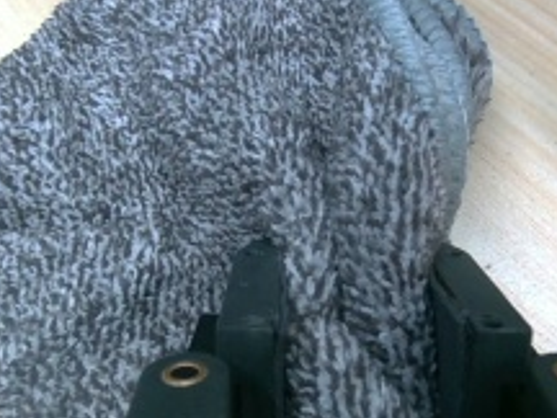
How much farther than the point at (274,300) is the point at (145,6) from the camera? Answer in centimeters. 5.2 cm
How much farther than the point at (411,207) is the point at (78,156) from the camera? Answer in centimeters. 2.4 cm
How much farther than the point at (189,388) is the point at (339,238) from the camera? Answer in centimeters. 2.0 cm
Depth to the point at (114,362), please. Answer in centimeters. 9.2 cm
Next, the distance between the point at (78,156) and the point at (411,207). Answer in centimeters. 6.3 cm
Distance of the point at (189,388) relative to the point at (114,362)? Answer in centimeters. 3.3 cm
